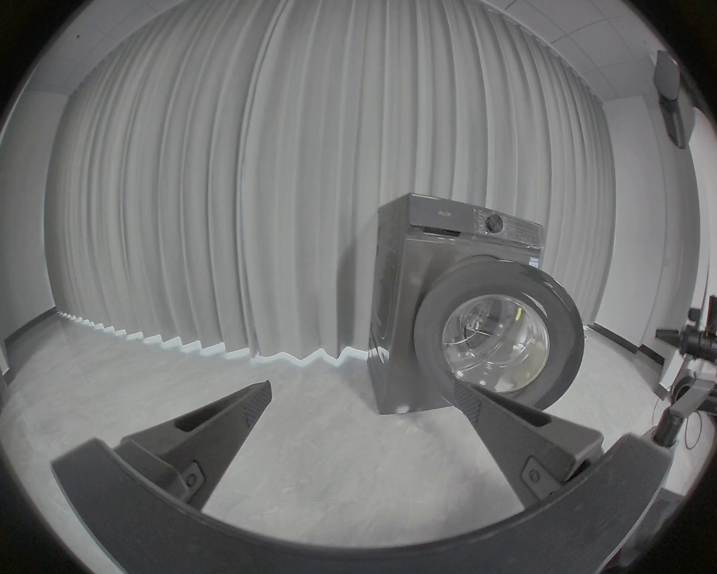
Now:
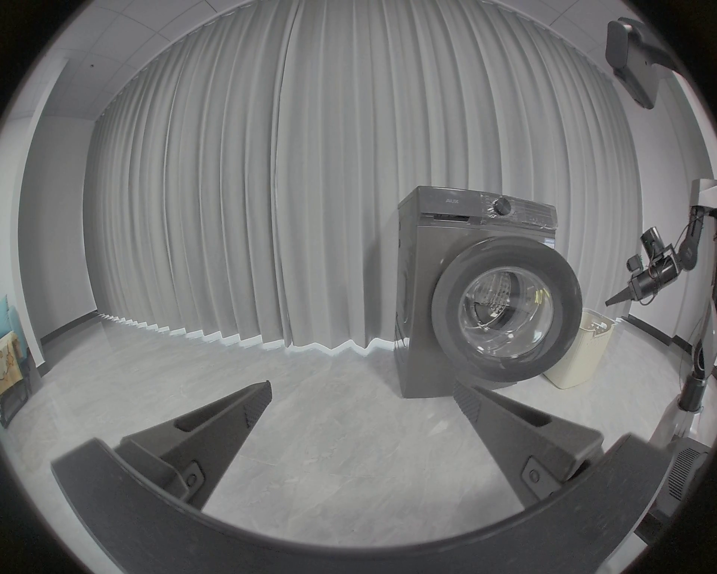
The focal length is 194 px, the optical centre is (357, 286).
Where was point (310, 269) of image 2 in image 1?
[278, 273]
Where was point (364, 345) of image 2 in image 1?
[336, 356]
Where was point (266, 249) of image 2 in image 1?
[230, 249]
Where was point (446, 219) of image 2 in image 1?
[437, 232]
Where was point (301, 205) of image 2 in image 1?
[272, 201]
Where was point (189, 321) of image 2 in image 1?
[146, 325]
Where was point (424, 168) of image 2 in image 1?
[408, 172]
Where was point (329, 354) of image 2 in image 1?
[299, 365]
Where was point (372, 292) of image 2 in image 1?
[346, 300]
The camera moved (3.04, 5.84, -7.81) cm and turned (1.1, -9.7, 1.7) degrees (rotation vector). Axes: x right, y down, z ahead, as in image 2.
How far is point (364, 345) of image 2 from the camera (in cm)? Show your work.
Match in image 1: (336, 356)
Lens distortion: small
Without the rotation = (336, 356) rotated by (-1.1, 9.7, -1.7) degrees = (371, 360)
Disparity in y = 360 - 345 = 15 px
Pixels from centre = 360 - 286 = 74 px
Depth = (focal length * move down - pixels from centre * move ahead) / disparity = (194 * 5.84 - 74 * (-7.81)) / 15 = (1132.96 - (-577.94)) / 15 = 1710.9 / 15 = 114.1 cm
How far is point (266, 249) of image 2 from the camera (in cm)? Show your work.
Match in image 1: (230, 249)
Lens distortion: too large to triangulate
Depth ≈ 103.4 cm
